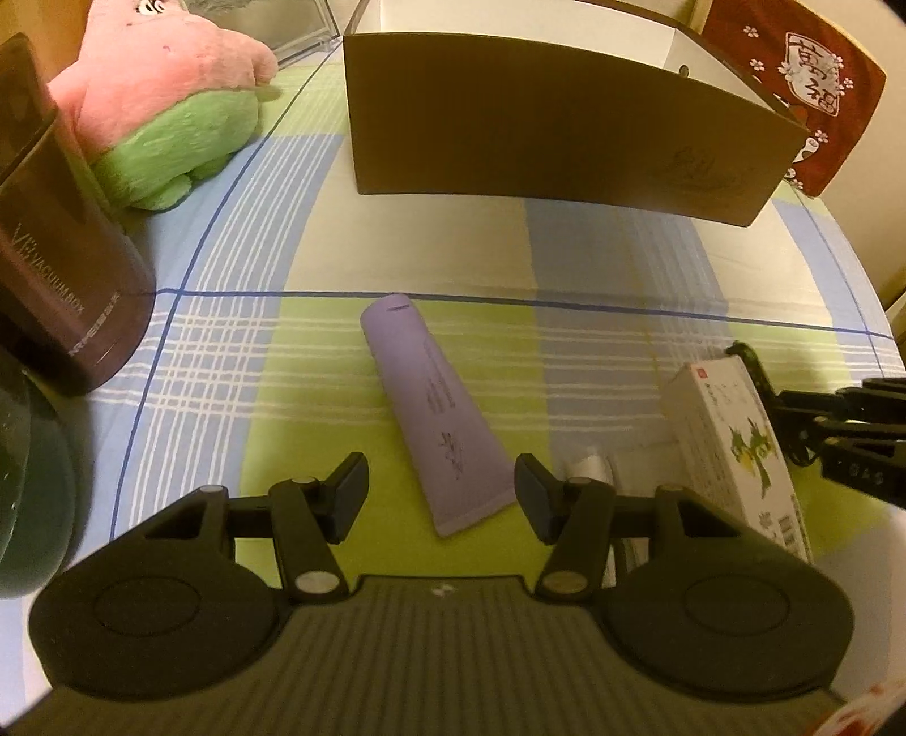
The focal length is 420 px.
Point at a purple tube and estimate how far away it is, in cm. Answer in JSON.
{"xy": [464, 469], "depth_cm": 18.0}
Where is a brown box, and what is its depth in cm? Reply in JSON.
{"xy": [580, 101], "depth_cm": 20.9}
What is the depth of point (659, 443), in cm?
20.3
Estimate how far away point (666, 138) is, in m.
0.228
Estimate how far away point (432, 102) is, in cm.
21.4
